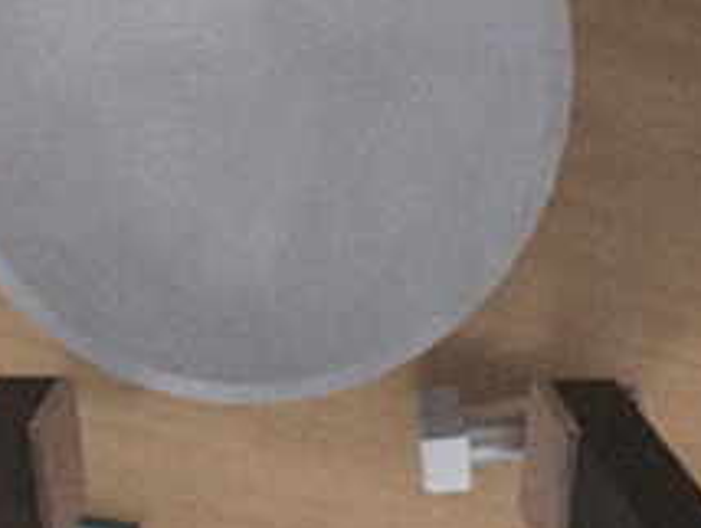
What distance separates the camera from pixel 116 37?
0.380ft

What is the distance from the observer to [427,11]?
0.12 meters

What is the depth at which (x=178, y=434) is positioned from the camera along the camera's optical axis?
139 millimetres

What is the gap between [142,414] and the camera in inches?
5.39

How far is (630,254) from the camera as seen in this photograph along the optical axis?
135 mm

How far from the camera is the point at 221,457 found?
0.14 meters

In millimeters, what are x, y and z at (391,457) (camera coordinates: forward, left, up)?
(142, -7, -32)

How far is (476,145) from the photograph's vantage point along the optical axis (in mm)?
117

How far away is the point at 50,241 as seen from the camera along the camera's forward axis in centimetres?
11.5
